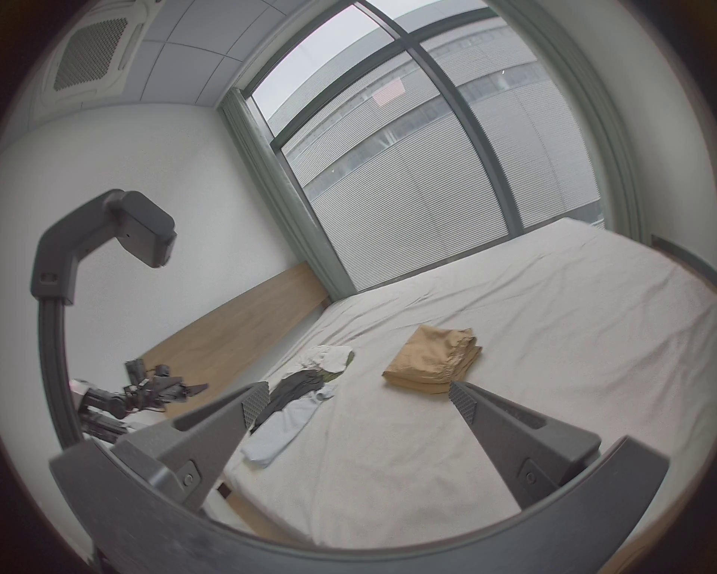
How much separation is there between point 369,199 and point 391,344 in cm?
115.7

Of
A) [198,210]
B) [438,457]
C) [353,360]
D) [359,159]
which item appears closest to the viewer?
[438,457]

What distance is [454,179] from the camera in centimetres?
115.6

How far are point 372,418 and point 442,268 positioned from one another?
3.425ft

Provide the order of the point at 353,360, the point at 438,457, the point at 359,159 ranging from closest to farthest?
the point at 438,457
the point at 353,360
the point at 359,159

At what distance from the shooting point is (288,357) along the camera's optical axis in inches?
43.18

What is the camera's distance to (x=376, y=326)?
0.945m

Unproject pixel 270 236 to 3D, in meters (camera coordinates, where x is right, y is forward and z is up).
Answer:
(-0.765, 1.561, 0.447)

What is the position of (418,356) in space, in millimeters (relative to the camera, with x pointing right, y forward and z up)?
(180, 540, -203)

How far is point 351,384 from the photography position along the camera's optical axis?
635 mm

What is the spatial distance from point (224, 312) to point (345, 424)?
952 mm

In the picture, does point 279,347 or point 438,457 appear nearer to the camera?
point 438,457

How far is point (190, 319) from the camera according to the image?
0.870 metres

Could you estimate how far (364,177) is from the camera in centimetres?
138.0

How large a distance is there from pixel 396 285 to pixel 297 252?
946 millimetres

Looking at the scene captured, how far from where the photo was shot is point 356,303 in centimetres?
144.9

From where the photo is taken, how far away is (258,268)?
1.376m

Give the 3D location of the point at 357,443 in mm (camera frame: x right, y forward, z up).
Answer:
(-1, 403, -390)

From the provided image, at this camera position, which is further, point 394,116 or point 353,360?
point 394,116

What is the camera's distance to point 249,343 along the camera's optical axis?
1.058 m

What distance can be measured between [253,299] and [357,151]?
1333 millimetres

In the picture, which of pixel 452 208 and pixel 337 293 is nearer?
pixel 452 208

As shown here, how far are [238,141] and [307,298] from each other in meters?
1.708
